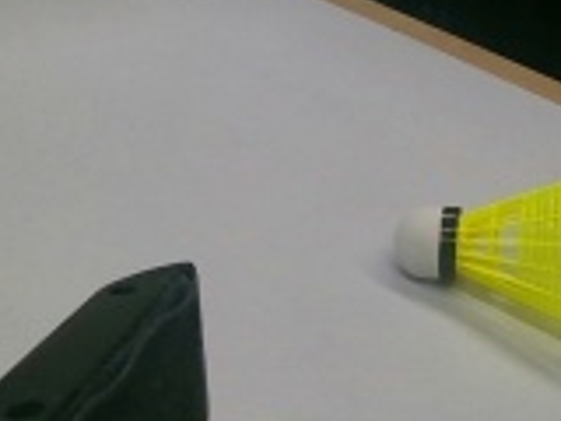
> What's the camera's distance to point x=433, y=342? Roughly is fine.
approximately 25 cm
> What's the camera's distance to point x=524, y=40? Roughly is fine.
approximately 170 cm
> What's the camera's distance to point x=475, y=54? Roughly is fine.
approximately 56 cm
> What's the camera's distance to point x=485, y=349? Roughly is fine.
approximately 25 cm
